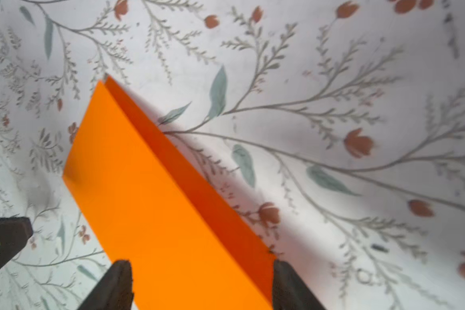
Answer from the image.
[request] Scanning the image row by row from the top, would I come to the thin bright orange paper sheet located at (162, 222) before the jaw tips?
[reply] yes
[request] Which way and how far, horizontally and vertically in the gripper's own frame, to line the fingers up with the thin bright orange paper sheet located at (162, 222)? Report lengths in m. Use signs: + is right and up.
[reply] -0.022, -0.033
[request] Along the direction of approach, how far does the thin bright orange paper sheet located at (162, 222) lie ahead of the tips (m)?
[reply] 0.056
